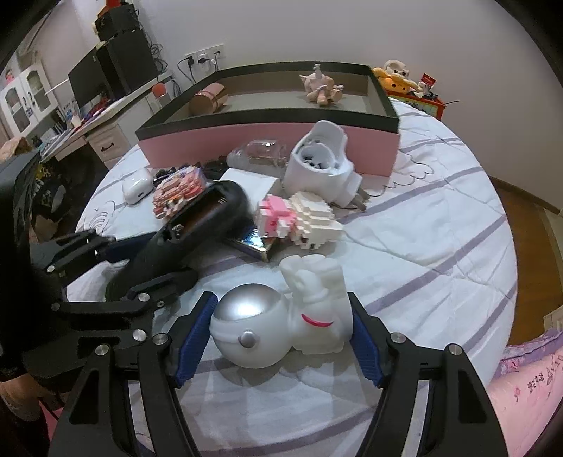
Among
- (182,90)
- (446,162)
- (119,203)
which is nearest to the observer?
(446,162)

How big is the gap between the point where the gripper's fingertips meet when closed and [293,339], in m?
0.040

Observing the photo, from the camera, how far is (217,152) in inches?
7.89

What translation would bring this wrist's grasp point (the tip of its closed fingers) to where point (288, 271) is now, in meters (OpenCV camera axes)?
(0.003, -0.023, -0.036)

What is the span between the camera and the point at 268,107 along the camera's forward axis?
279 mm

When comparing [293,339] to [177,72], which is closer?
[293,339]

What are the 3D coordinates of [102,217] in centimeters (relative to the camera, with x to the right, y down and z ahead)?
(-21.4, -2.9, 20.2)

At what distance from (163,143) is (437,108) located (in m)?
1.068

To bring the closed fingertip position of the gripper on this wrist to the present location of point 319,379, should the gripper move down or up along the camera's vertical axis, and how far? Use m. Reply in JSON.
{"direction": "down", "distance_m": 0.039}

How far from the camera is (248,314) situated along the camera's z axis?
8.7 cm

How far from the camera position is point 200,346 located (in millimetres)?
84

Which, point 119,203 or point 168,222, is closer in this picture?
point 168,222

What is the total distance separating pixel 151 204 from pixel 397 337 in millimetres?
233

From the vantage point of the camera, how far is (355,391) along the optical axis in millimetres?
92

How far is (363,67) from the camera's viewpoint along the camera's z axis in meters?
0.248

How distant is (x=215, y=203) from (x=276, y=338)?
0.316 feet

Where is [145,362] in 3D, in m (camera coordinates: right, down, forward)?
(-0.046, 0.042, 0.056)

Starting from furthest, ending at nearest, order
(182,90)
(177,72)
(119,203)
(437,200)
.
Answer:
(182,90) → (177,72) → (119,203) → (437,200)

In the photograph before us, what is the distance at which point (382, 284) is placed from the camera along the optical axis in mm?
124

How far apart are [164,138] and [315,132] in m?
0.163

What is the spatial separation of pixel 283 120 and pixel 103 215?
0.235 m

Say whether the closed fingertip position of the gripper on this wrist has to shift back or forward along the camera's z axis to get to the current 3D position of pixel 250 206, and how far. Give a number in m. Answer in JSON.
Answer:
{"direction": "forward", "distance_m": 0.023}

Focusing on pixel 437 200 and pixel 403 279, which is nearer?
pixel 403 279

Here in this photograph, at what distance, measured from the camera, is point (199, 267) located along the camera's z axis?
5.90 inches

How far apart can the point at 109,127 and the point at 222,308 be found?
1100 millimetres

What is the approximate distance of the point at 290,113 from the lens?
153 mm

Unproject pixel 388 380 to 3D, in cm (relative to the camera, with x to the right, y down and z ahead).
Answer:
(3.8, 4.7, 5.5)
